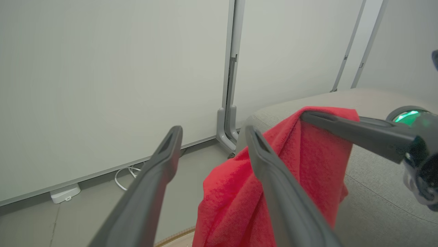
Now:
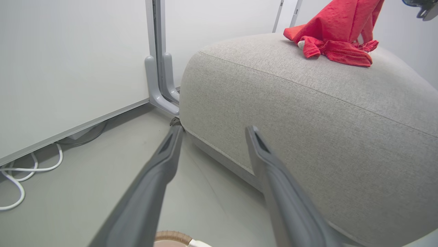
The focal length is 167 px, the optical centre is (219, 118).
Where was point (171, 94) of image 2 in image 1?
[232, 134]
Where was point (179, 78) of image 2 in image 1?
[240, 122]
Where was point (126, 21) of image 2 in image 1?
[211, 88]
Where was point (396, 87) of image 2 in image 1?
[392, 167]
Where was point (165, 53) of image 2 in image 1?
[232, 105]
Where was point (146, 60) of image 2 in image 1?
[218, 110]
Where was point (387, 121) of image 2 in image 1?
[369, 190]
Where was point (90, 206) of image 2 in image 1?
[170, 202]
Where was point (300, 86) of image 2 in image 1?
hidden
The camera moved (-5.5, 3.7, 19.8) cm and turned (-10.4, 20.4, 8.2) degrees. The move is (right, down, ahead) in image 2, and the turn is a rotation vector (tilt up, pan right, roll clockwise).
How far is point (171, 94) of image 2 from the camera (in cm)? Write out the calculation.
Same point in image 1: (232, 134)
Lens distortion: small
Corrected for the turn = (232, 134) rotated by (10.4, -20.4, -8.2) degrees = (171, 106)
Shift in y = 106 - 94 = 12 px
Pixels from centre = 106 - 118 = -12 px
Depth = (focal length * move down - pixels from centre * move ahead) / shift = (167 * 3.7 - (-12) * 19.8) / 12 = (617.9 - (-237.6)) / 12 = 855.5 / 12 = 71.3 cm
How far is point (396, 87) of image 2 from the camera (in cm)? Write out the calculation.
Same point in image 1: (392, 167)
Lens distortion: too large to triangulate
Depth ~ 25.8 cm
